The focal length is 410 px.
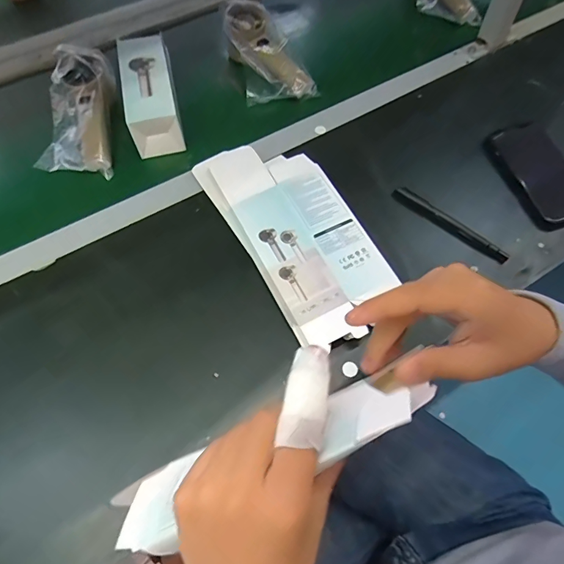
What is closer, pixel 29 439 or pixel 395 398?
pixel 395 398

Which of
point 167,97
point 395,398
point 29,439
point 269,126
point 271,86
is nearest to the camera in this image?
point 395,398

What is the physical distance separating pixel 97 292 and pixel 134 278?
0.138 ft

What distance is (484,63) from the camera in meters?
0.619

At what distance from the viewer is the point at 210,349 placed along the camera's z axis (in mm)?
454

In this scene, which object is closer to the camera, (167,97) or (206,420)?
(206,420)

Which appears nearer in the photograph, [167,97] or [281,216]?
[281,216]

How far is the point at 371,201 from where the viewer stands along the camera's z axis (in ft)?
1.760

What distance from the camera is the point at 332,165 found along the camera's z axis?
55.9 centimetres

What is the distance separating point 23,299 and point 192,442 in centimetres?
23.6

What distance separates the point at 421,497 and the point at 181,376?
11.43 inches

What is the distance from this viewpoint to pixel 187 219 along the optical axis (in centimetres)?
47.3

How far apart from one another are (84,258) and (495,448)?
2.072 ft

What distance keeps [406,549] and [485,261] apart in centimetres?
32.1

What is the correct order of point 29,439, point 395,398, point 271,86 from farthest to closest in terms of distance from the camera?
1. point 271,86
2. point 29,439
3. point 395,398

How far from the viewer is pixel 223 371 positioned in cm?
45.0

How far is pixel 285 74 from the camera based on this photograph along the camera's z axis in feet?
1.865

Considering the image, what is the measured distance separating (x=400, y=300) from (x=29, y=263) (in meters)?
0.410

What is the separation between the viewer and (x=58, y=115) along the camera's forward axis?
54.4 centimetres

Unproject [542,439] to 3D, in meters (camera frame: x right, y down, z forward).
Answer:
(0.376, 0.227, 0.582)

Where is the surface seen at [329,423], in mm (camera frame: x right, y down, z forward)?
(25, 74, 211)

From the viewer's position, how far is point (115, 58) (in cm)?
54.7

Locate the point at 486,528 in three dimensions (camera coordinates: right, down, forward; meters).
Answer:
(0.211, 0.255, 0.418)
